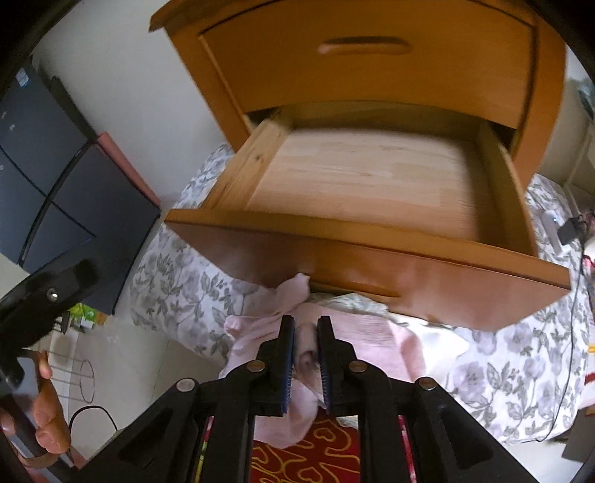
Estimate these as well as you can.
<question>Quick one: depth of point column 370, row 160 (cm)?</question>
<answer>The depth is 30.1 centimetres.</answer>
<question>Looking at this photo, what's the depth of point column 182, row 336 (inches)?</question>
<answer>About 17.6 inches from the camera.</answer>
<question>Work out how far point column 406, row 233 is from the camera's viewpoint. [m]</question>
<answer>It's about 0.130 metres away.</answer>
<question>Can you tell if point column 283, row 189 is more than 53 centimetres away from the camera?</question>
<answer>No.</answer>
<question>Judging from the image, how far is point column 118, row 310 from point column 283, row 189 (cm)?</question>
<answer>Approximately 154.7 centimetres.</answer>
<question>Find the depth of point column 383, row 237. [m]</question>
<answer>About 0.134 metres.</answer>
